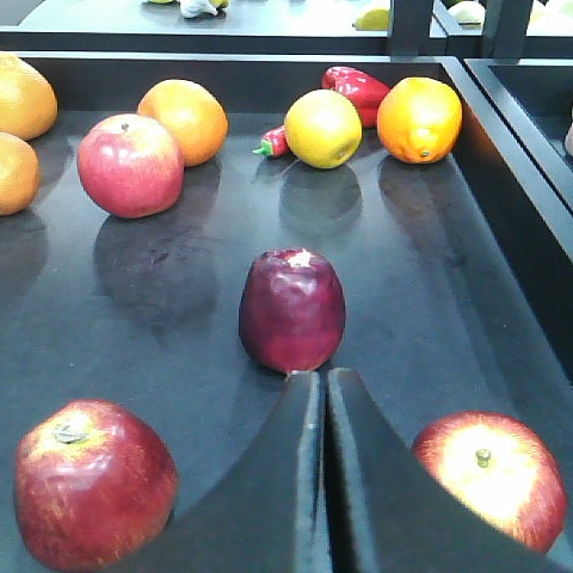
alignment offset from the tool axis to the red apple at 96,472	Left 100 millimetres, down 113 millimetres.
fingertip-to-maroon apple at 291,301 lateral offset	Left 14 millimetres.
the maroon apple at 291,301 forward offset from the fingertips along the approach axis	242 millimetres.
